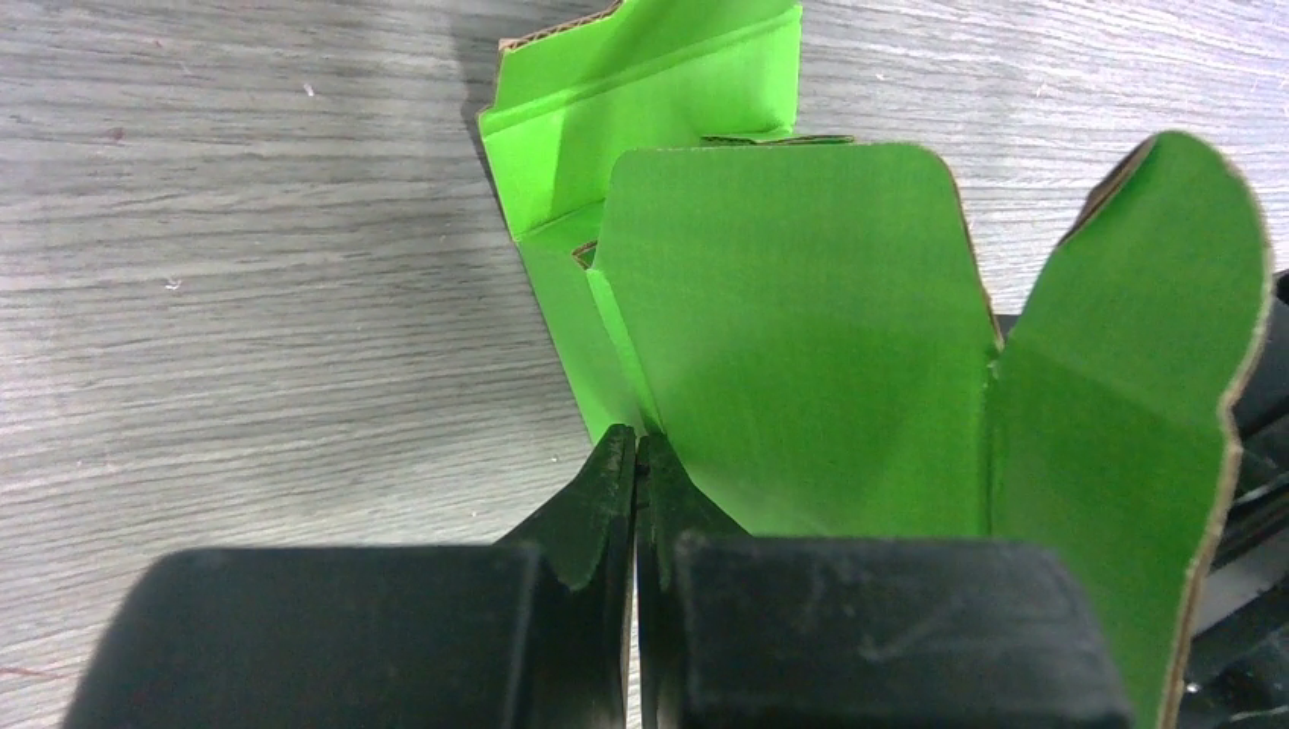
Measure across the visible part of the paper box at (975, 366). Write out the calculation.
Actual size ≈ 12.1 cm
Endpoints: (503, 208), (1235, 454)
Size in pixels = √((1235 − 503)² + (454 − 208)²) = 772 px
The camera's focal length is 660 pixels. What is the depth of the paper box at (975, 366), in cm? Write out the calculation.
Depth = focal length × actual size / size in pixels = 660 × 12.1 / 772 = 10.3 cm
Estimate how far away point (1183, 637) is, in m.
0.068
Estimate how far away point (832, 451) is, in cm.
10.3
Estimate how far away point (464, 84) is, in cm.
12.8
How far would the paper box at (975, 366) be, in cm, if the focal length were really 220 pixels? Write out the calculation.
Depth = focal length × actual size / size in pixels = 220 × 12.1 / 772 = 3.4 cm
